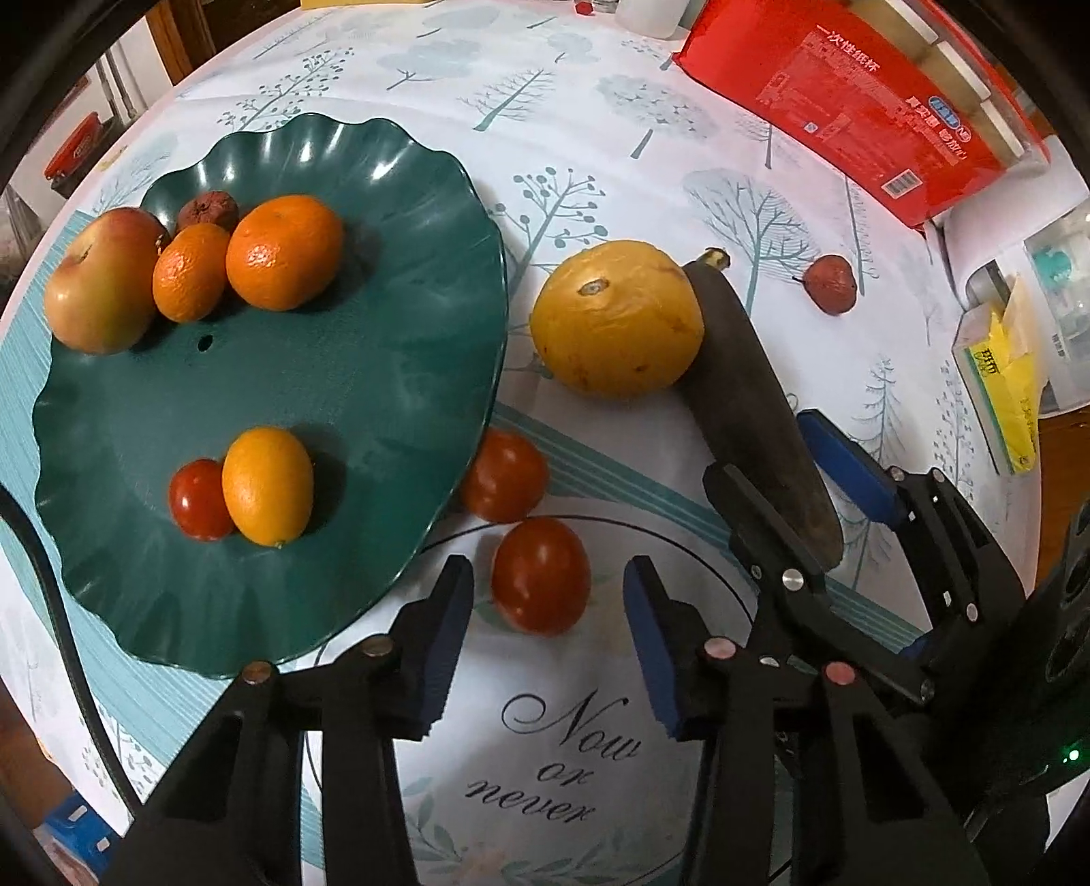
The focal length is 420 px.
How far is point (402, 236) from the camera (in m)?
0.141
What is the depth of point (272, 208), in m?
0.102
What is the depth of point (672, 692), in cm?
7.0
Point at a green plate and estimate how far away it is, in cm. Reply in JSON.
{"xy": [383, 373], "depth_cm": 13.5}
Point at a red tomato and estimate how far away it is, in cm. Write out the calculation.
Location: (539, 567)
Edge pixels: (492, 576), (590, 576)
Size in pixels = 590 - 492 = 98 px
True size ≈ 2.9 cm
Depth = focal length * true size / size in pixels = 420 * 2.9 / 98 = 12.4 cm
